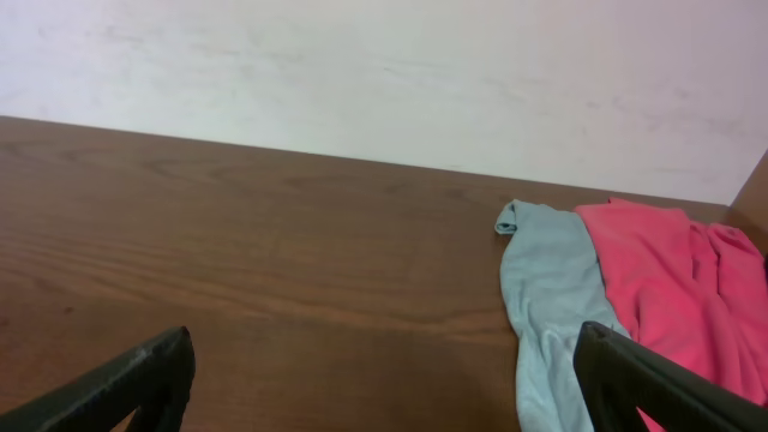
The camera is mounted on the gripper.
[request] How far should the hand move laterally to line up with the red garment @ (681, 265)? No need to be exact.
[reply] Right by 31 cm.
[request] Does the light blue garment @ (553, 288) lie on the left-hand or right-hand side of the gripper?
[reply] Right.
